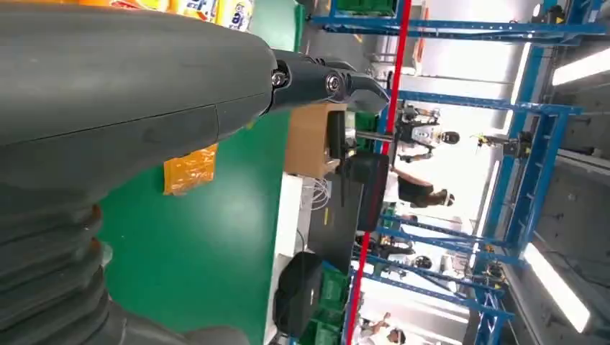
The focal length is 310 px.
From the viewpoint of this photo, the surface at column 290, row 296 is 92 cm away.
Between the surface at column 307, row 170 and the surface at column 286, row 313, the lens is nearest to the surface at column 307, row 170.
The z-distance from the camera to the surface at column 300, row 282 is 93 cm.
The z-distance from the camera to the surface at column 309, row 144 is 79 cm.
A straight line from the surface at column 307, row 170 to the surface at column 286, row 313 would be 46 cm long.
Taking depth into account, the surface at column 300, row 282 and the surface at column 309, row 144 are 43 cm apart.
